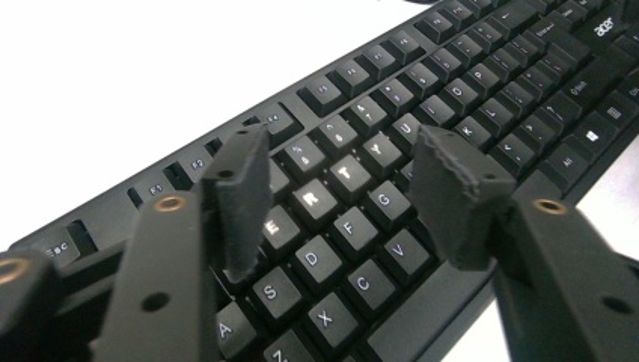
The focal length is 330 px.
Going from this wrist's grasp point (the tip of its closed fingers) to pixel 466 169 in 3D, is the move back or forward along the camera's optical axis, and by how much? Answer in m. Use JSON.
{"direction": "back", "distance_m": 0.026}

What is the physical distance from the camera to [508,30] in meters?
0.187

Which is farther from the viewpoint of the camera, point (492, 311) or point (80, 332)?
point (492, 311)

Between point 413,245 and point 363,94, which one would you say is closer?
point 413,245

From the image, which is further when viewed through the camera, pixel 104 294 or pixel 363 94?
pixel 363 94

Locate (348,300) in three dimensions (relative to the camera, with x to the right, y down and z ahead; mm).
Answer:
(11, 44, 119)

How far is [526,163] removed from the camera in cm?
14.8

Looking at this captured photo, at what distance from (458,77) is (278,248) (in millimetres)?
130

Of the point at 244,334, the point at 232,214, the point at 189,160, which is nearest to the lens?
the point at 232,214

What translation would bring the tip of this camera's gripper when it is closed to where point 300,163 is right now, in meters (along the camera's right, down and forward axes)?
(-0.013, -0.003, 0.028)

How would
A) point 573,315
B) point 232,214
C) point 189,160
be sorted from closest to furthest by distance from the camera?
point 573,315, point 232,214, point 189,160

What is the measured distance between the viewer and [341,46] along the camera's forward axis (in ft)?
0.661

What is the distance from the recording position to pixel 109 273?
0.073 meters

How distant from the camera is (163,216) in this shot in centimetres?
7.4

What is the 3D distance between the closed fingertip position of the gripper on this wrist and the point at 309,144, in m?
0.036

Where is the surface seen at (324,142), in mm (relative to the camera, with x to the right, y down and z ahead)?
(2, -17, 145)

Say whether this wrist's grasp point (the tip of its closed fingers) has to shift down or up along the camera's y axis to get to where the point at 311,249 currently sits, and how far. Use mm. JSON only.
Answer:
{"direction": "down", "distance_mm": 30}

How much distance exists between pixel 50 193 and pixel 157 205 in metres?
0.102

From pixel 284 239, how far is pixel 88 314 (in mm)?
66

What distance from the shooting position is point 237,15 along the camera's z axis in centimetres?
20.5

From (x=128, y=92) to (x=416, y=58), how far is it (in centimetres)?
15.3

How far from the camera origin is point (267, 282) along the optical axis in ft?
0.378

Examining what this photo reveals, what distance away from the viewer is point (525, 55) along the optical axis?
0.178 m

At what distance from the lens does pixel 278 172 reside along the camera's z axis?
5.27 inches

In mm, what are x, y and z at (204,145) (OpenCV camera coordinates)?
(-49, -15, 138)

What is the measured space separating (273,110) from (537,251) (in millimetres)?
115

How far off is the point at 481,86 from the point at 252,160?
0.133m
